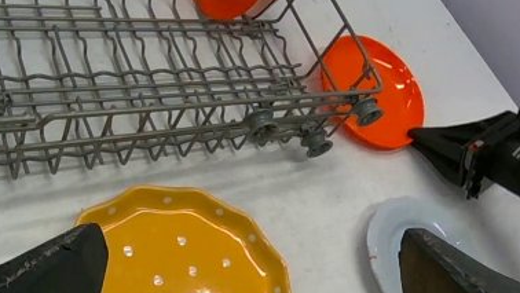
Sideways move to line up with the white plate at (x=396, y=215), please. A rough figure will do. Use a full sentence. For the fingers to line up with the white plate at (x=396, y=215), the hand should shift 14 centimeters right.
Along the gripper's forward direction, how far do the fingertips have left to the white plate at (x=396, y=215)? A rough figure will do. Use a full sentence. Depth-wise, along the approach, the white plate at (x=396, y=215) lies in front of the fingers by 25 centimeters.
